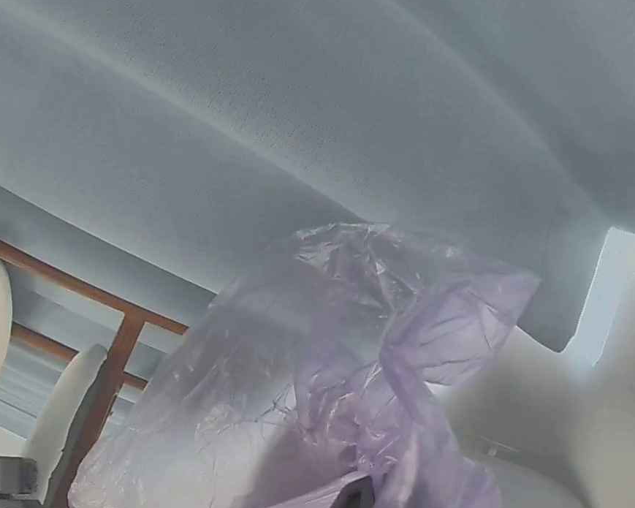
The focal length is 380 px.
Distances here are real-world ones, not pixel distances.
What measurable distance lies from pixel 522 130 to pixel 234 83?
20.3 centimetres

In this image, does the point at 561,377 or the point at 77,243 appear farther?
the point at 77,243

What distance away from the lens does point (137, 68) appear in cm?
18.8

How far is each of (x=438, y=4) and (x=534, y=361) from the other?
351 millimetres

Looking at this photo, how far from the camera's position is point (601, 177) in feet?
0.869

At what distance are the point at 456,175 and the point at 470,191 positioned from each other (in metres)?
0.017

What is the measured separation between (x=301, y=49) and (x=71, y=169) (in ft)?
0.821

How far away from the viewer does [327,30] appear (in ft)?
0.690

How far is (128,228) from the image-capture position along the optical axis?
35.3 cm

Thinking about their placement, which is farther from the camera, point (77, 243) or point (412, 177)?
point (77, 243)

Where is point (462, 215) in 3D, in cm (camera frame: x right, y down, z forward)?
(10.1, -2.9, 25.2)

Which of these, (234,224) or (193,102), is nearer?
(193,102)

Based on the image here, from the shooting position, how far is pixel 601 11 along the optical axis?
14.6cm

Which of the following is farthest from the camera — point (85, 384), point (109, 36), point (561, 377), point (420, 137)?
point (85, 384)

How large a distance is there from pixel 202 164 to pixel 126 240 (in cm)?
10.4

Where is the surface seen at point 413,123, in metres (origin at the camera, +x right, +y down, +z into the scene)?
(0.058, -0.084, 0.230)

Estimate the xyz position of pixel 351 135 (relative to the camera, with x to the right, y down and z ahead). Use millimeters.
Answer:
(19, -71, 223)

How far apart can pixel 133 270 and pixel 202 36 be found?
35.3 cm

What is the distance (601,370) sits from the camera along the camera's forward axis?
27.6 centimetres

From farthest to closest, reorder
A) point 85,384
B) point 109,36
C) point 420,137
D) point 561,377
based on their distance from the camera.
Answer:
point 85,384 → point 561,377 → point 420,137 → point 109,36

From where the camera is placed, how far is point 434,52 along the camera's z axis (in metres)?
0.226

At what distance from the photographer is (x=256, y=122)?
0.686 ft

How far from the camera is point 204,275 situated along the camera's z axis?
0.380 meters
